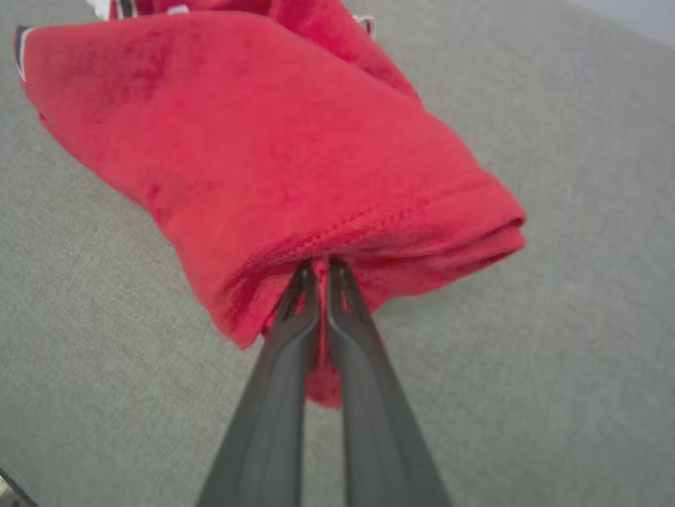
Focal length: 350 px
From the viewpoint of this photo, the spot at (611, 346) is 181 mm away.
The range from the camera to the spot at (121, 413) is 169 mm.
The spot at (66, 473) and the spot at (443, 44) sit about 341 mm from each other.
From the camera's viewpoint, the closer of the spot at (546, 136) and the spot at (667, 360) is the spot at (667, 360).
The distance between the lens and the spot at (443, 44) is 241 mm.
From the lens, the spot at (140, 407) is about 169 mm away.
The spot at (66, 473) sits 157 mm from the camera.
